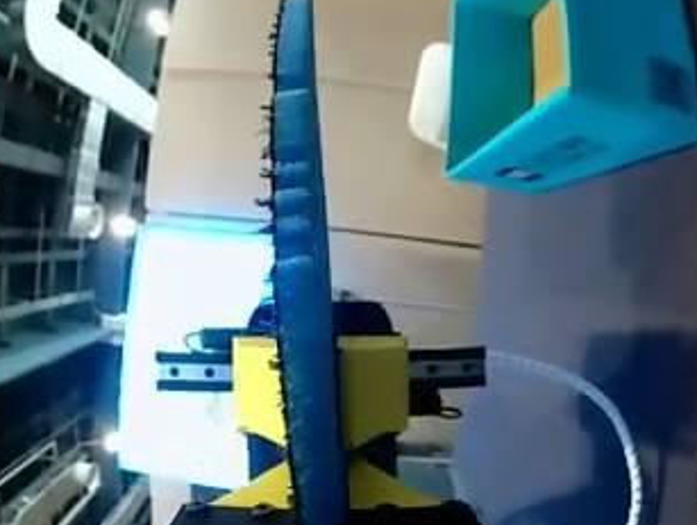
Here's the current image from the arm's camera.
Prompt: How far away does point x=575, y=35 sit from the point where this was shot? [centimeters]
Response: From where the picture was taken, point x=575, y=35 is about 29.9 cm away.

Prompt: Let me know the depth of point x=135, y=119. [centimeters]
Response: In this image, the depth of point x=135, y=119 is roughly 532.8 cm.

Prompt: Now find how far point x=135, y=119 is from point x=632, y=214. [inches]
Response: The Euclidean distance from point x=632, y=214 to point x=135, y=119 measures 234.9 in.

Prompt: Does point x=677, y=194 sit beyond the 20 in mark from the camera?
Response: no

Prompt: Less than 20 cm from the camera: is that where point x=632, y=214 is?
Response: no

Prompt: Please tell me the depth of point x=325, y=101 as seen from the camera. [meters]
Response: From the viewpoint of this photo, point x=325, y=101 is 1.951 m away.

